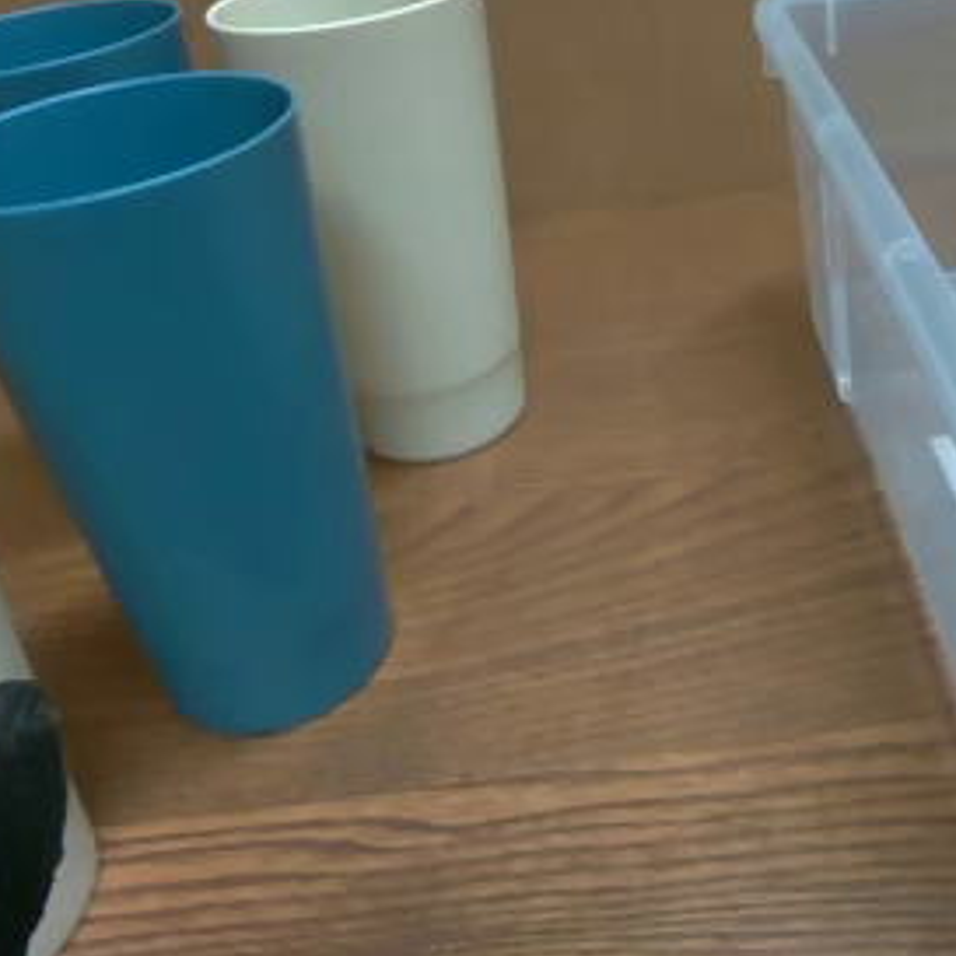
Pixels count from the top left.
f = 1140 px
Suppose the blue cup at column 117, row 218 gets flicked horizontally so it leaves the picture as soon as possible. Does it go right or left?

left

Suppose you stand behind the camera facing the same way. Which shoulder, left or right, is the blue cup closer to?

left

